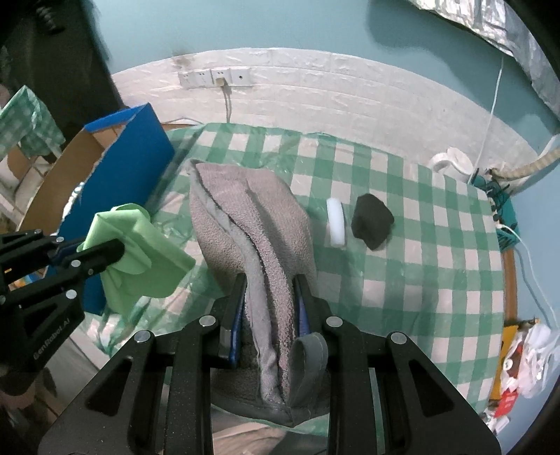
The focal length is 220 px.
**Question:** Tell me the distance between the camera and the surface at column 111, row 234. Use cm.
**Answer:** 12.7 cm.

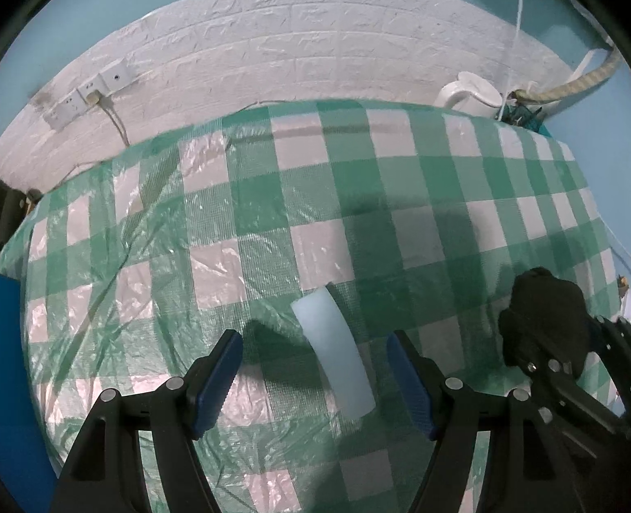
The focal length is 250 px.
**Question:** Tell me the distance between the camera and the surface at column 254, row 422. Use cm.
**Answer:** 11.1 cm.

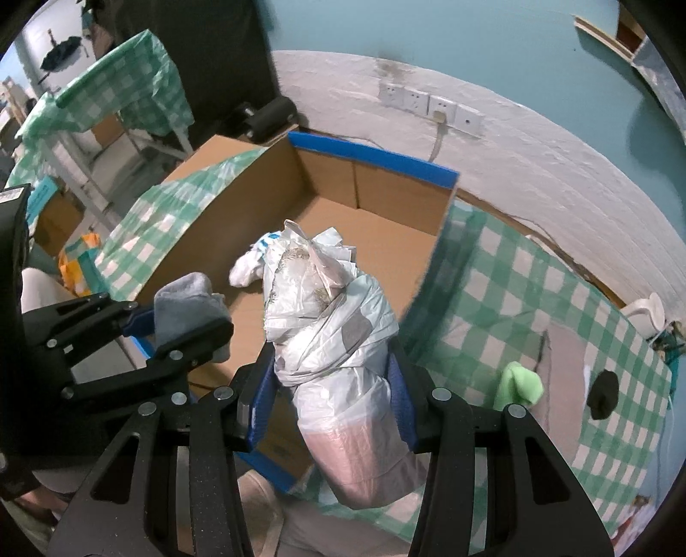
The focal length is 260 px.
**Question:** Tell me the distance between the camera and the surface at column 387, row 441. Use cm.
**Answer:** 9.0 cm.

